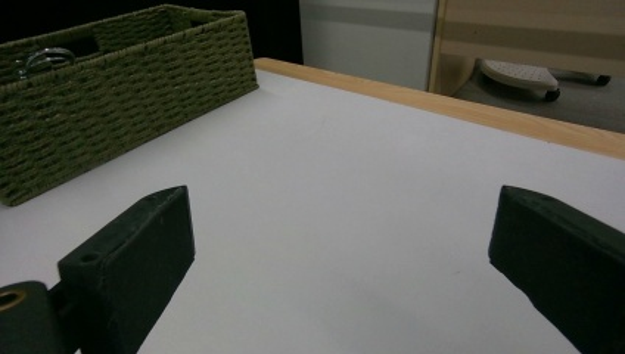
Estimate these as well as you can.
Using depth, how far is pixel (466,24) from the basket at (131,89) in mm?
~1328mm
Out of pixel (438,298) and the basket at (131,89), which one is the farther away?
The basket at (131,89)
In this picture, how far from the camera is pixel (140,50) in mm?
~400mm
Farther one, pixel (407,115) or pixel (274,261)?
Pixel (407,115)
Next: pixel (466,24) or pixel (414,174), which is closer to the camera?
Pixel (414,174)
